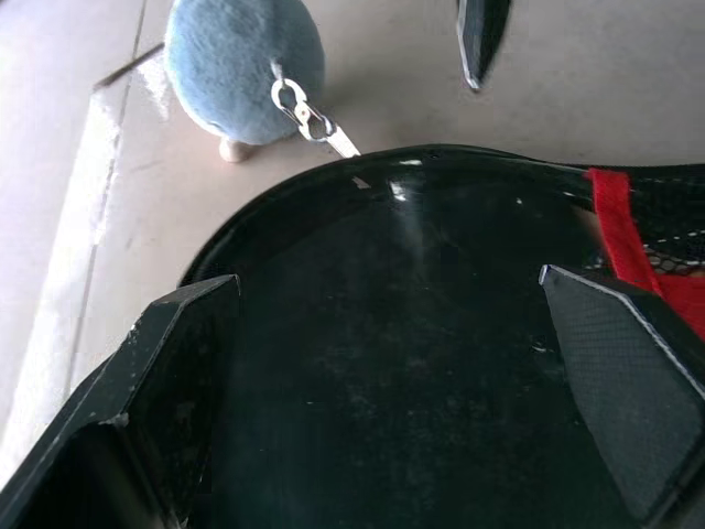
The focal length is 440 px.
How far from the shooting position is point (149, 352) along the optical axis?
2.47 inches

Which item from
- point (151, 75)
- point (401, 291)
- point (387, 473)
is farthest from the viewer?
point (151, 75)

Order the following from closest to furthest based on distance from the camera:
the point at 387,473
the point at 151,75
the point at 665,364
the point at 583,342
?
1. the point at 665,364
2. the point at 583,342
3. the point at 387,473
4. the point at 151,75

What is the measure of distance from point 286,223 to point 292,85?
0.194ft

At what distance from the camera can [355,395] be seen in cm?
15.1

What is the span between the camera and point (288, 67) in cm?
18.8

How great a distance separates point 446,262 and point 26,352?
0.578 ft

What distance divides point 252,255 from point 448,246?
0.081 metres

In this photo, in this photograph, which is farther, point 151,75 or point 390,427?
point 151,75

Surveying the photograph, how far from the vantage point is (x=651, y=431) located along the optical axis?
0.064 meters

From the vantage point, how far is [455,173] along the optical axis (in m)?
0.176

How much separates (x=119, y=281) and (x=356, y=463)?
131 millimetres

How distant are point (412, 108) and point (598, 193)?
0.104 metres

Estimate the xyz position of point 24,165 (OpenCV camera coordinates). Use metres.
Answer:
(-0.204, -0.064, 0.267)

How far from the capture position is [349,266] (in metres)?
0.179

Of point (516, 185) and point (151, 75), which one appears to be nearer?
point (516, 185)

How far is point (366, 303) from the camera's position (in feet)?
0.555

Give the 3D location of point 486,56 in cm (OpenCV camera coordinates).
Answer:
(4.1, -6.6, 13.4)

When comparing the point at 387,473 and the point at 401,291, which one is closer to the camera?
the point at 387,473

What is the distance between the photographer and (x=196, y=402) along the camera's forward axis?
7.1 centimetres

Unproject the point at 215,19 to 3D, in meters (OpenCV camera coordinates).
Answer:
(-0.053, -0.096, 0.166)

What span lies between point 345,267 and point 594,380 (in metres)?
0.112

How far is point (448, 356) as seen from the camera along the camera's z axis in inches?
5.93
